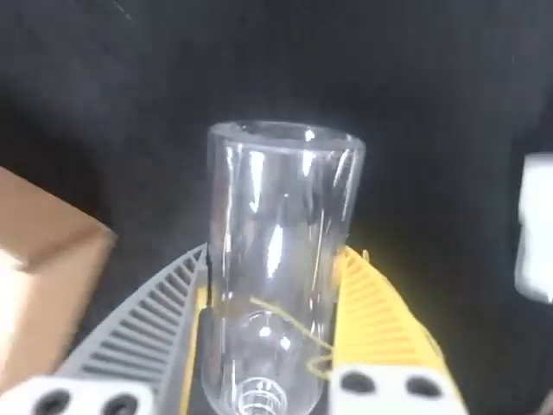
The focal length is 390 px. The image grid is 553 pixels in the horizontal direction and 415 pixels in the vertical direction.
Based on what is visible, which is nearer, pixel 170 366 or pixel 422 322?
pixel 170 366

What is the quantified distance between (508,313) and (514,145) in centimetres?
6.4

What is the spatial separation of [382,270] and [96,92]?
142mm

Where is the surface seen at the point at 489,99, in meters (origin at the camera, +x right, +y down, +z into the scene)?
(0.080, -0.037, 0.141)

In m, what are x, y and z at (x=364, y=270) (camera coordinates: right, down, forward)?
(0.028, 0.020, 0.114)

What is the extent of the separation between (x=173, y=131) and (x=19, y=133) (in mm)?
75

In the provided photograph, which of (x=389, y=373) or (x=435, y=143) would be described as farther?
(x=435, y=143)

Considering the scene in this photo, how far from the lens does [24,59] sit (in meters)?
0.17

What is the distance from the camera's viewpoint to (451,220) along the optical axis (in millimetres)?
150

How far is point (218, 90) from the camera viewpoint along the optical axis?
0.16 meters

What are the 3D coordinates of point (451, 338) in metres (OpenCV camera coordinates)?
(0.074, 0.054, 0.157)

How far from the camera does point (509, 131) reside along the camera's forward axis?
14.2 cm

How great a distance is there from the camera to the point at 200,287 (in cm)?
11.0

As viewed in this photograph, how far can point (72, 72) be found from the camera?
17.1 centimetres

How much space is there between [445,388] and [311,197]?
0.05 metres

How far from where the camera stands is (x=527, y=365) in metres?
0.15

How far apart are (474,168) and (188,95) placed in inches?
4.51

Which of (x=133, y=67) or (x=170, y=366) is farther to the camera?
(x=133, y=67)

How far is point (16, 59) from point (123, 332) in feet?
0.49

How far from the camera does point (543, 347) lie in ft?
0.50

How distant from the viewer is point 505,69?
0.14m
